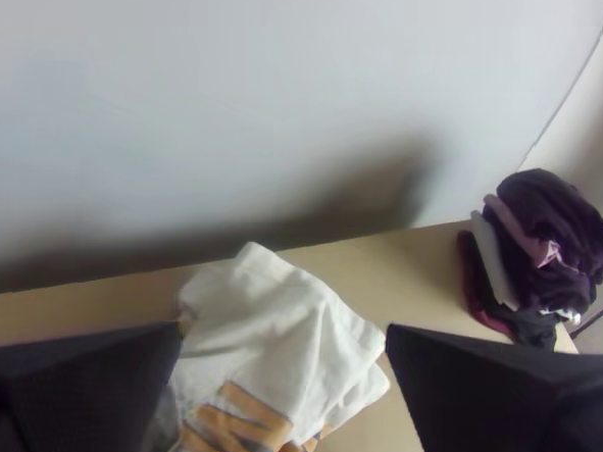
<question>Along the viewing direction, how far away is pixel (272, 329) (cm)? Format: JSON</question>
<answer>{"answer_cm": 31.9}</answer>
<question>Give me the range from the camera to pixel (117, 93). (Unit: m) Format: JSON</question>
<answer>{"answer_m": 0.338}</answer>
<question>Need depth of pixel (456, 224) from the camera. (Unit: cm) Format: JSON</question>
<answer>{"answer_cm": 68.1}</answer>
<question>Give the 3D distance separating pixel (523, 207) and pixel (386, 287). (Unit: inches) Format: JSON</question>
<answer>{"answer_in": 10.5}</answer>
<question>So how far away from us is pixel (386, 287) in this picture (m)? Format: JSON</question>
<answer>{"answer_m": 0.511}</answer>
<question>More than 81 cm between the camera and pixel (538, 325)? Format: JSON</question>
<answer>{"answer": false}</answer>
